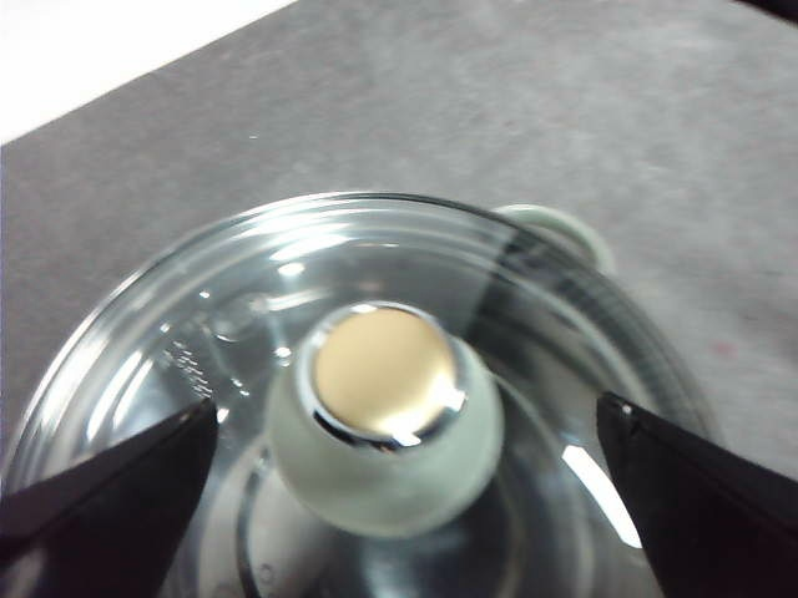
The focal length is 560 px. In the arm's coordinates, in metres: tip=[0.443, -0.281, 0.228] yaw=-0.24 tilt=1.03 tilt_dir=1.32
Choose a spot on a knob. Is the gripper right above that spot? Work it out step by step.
Knob: pixel (387, 417)
Going straight down, the gripper lands at: (407, 457)
Offset right in the image ≈ -0.005 m
Offset up in the image ≈ 0.009 m
Image right, in the arm's axes = (cos(yaw), sin(yaw)) = (cos(-0.24), sin(-0.24)) = (0.971, -0.238)
Image up, in the arm's axes = (-sin(yaw), cos(yaw)) = (0.238, 0.971)
Move = offset right × image right + offset up × image up = -0.005 × (0.971, -0.238) + 0.009 × (0.238, 0.971) = (-0.003, 0.010) m
Goal = tip + move = (0.443, -0.281) + (-0.003, 0.010) = (0.440, -0.271) m
Distance to move = √((-0.003)² + 0.010²) = 0.010 m
Lined up (within 0.02 m)? 0.010 < 0.02, so yes
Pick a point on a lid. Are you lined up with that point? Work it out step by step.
Lid: pixel (226, 312)
Going straight down, the gripper lands at: (407, 457)
Offset right in the image ≈ -0.077 m
Offset up in the image ≈ 0.086 m
Image right, in the arm's axes = (cos(yaw), sin(yaw)) = (cos(-0.24), sin(-0.24)) = (0.971, -0.238)
Image up, in the arm's axes = (-sin(yaw), cos(yaw)) = (0.238, 0.971)
Move = offset right × image right + offset up × image up = -0.077 × (0.971, -0.238) + 0.086 × (0.238, 0.971) = (-0.054, 0.102) m
Goal = tip + move = (0.443, -0.281) + (-0.054, 0.102) = (0.389, -0.179) m
Distance to move = √((-0.054)² + 0.102²) = 0.115 m
Lined up (within 0.02 m)? 0.115 ≥ 0.02, so no
